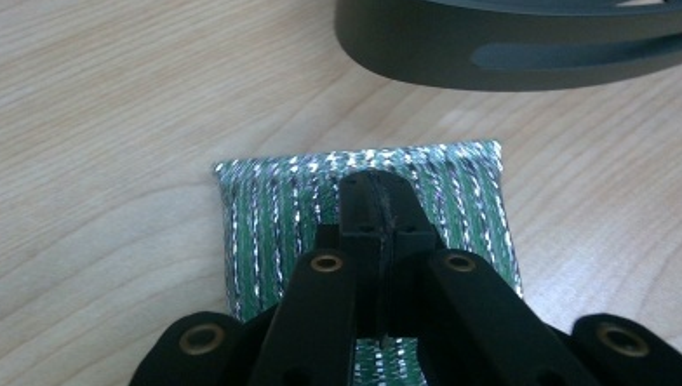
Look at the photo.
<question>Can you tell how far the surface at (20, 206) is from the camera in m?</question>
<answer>0.124 m</answer>
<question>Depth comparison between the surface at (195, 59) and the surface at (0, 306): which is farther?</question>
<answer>the surface at (195, 59)</answer>
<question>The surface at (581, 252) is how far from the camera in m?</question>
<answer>0.129 m</answer>
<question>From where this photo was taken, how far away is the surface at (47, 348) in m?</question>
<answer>0.112 m</answer>
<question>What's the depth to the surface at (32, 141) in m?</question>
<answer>0.131 m</answer>
